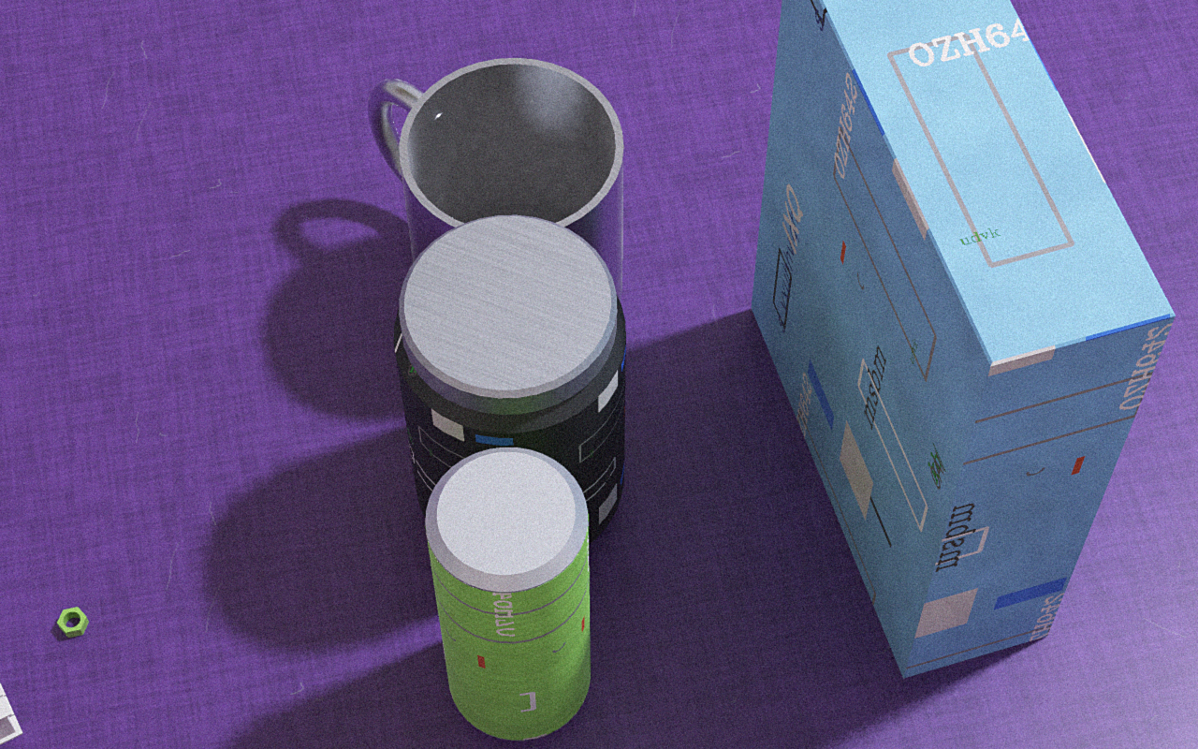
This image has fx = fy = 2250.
The jar at pixel [514, 355] appears at a camera distance of 763 mm.
The camera is separated from the can at pixel [512, 590] by 719 mm.
The camera sees the nut at pixel [69, 615] at a depth of 855 mm.
Comparing the surface at [496, 267] and the box at pixel [948, 312], the more distant object is the surface at [496, 267].
The distance between the camera and the surface at [27, 371] comes out to 914 mm.
In this photo, of the surface at [829, 46] and the surface at [361, 612], the one closer to the camera is the surface at [829, 46].
The image puts the surface at [895, 447] at a depth of 771 mm.
